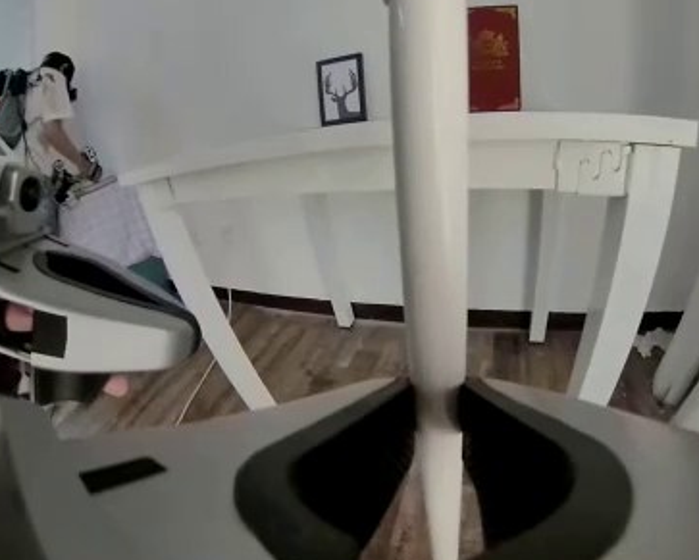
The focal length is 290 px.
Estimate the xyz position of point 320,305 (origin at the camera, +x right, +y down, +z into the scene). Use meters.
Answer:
(-0.124, 0.106, 1.284)

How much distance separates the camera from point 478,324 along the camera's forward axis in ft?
3.255

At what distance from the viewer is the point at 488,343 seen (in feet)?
3.052

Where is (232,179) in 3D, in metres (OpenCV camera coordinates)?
(-0.158, -0.125, 0.375)

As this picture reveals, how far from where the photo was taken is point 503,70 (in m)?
0.522

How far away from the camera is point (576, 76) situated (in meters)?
0.465

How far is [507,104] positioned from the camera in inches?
22.06

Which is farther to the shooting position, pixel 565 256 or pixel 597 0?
pixel 565 256

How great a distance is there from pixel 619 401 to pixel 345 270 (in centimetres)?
101.7

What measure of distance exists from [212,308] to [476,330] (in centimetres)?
84.0

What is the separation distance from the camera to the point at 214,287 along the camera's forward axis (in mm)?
1606

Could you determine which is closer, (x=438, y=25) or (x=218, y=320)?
(x=438, y=25)

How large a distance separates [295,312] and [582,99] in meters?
1.352

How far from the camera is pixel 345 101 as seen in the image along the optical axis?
78.2 centimetres

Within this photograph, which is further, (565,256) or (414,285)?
(565,256)

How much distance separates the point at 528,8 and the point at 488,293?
34.27 inches

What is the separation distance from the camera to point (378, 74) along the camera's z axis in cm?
70.7

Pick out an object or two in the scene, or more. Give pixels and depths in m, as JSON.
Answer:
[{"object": "broom", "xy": [422, 141], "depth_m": 0.073}]
